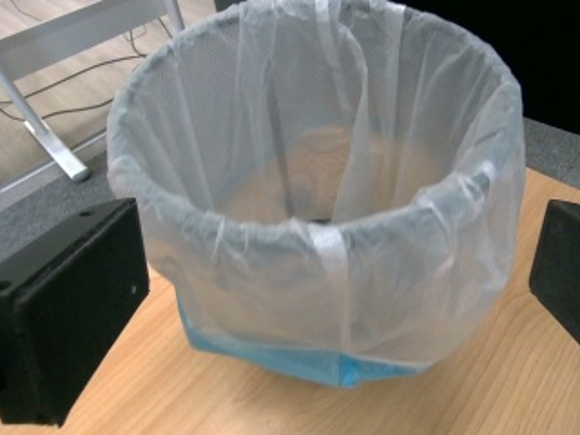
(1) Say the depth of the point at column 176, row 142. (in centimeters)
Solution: 29.5
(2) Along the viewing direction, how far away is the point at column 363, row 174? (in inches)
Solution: 14.7
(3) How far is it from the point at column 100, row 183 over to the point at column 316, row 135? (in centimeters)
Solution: 133.4
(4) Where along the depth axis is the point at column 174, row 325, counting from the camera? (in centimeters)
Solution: 43.7
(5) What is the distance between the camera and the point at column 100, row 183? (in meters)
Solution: 1.498
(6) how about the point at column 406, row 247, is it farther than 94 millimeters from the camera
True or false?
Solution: true
